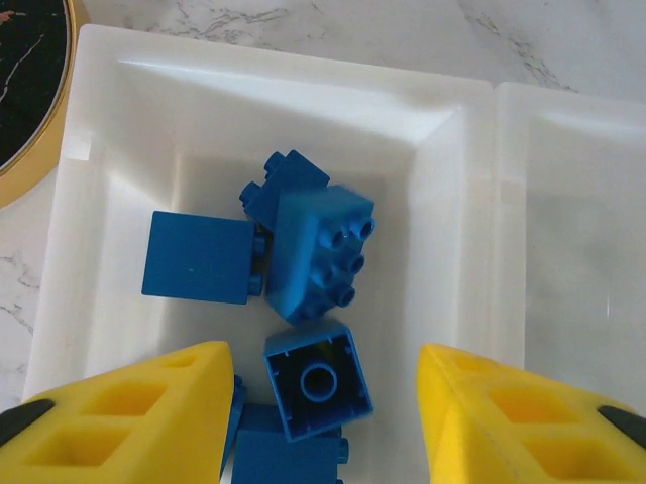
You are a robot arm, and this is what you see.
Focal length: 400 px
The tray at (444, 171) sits 12.7 centimeters from the camera.
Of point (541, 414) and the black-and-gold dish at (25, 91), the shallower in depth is point (541, 414).
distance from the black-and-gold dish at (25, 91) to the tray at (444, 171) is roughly 16.7 centimeters
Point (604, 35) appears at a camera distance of 22.0 centimeters.
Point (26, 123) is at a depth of 15.7 centimeters.
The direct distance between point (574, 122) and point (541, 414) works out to 9.7 centimeters.
